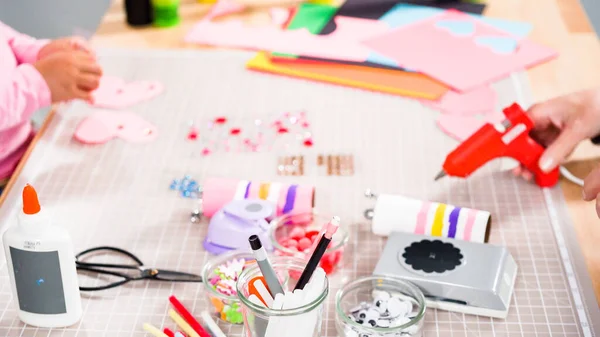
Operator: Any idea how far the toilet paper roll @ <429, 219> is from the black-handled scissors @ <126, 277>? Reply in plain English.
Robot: In the real scene, the toilet paper roll @ <429, 219> and the black-handled scissors @ <126, 277> are separated by 297 millimetres, point to point.
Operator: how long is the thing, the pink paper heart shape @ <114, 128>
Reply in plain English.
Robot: The longest measurement of the pink paper heart shape @ <114, 128> is around 92 millimetres.
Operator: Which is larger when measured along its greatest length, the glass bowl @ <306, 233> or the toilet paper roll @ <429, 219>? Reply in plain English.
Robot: Out of the glass bowl @ <306, 233> and the toilet paper roll @ <429, 219>, the one that is bigger in person is the toilet paper roll.
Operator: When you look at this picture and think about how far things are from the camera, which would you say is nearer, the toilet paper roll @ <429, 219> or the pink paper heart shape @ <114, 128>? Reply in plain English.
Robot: Looking at the toilet paper roll @ <429, 219> and the pink paper heart shape @ <114, 128>, what sits nearer the lens is the toilet paper roll.
